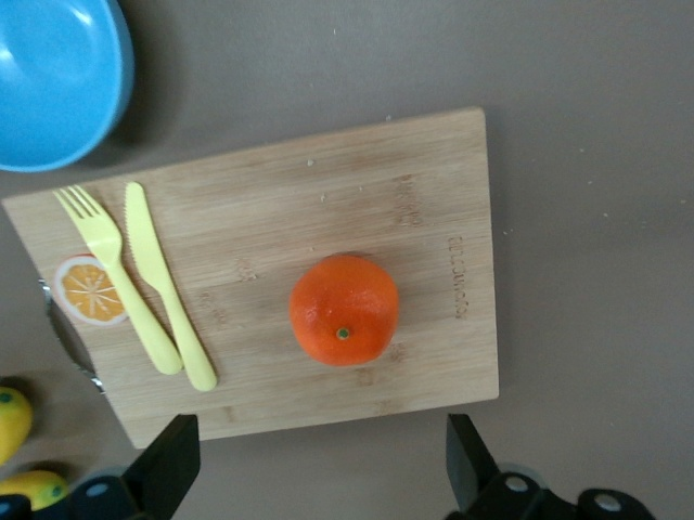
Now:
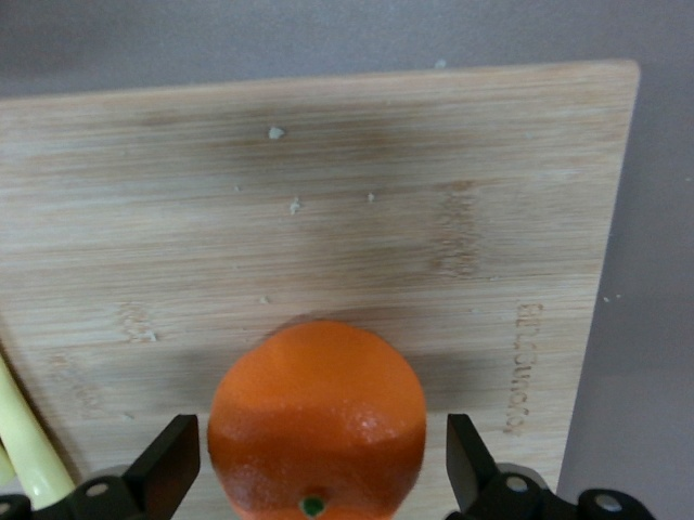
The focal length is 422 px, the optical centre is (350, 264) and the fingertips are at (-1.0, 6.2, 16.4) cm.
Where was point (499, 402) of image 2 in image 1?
[449, 298]
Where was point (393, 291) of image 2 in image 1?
[379, 237]
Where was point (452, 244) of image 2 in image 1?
[406, 208]
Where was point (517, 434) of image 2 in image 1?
[464, 319]
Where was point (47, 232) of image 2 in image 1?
[201, 224]
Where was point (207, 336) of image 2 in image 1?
[283, 273]
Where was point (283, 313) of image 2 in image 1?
[322, 255]
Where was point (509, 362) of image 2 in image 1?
[450, 272]
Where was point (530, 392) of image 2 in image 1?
[466, 290]
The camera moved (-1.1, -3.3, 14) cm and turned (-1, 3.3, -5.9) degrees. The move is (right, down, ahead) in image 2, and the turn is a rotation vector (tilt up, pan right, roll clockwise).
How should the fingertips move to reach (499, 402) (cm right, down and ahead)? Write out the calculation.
In image 1: (449, 298)
Lens distortion: small
Corrected for the turn = (449, 298) rotated by (1, -3.3, 5.9) degrees = (420, 299)
Parallax in y = 299 - 402 = -103 px
Pixels from centre = 299 - 264 = 35 px
Depth = (focal length * move down - pixels from centre * move ahead) / parallax = (422 * (-3.3) - 35 * 14) / (-103) = (-1392.6 - 490) / (-103) = -1882.6 / (-103) = 18.3 cm
Right of the camera = (x - centre x) * depth / focal length = (499 - 350) * 18.3 / 422 = 6.5 cm
Down from the camera = (y - centre y) * depth / focal length = (402 - 264) * 18.3 / 422 = 6.0 cm
From the fingertips = (right, down, depth) - fingertips = (6.5, 6.0, 18.3) - (-1.0, 6.2, 16.4) = (7.5, -0.2, 1.9) cm
If I closed now, would that point be between the fingertips? no
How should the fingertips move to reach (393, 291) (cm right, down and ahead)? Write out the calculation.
In image 1: (379, 237)
Lens distortion: small
Corrected for the turn = (379, 237) rotated by (1, -3.3, 5.9) degrees = (358, 232)
Parallax in y = 232 - 291 = -59 px
Pixels from centre = 232 - 264 = -32 px
Depth = (focal length * move down - pixels from centre * move ahead) / parallax = (422 * (-3.3) - (-32) * 14) / (-59) = (-1392.6 - (-448)) / (-59) = -944.6 / (-59) = 16.0 cm
Right of the camera = (x - centre x) * depth / focal length = (393 - 350) * 16.0 / 422 = 1.6 cm
Down from the camera = (y - centre y) * depth / focal length = (291 - 264) * 16.0 / 422 = 1.0 cm
From the fingertips = (right, down, depth) - fingertips = (1.6, 1.0, 16.0) - (-1.0, 6.2, 16.4) = (2.6, -5.2, -0.4) cm
If I closed now, would that point be between the fingertips? no
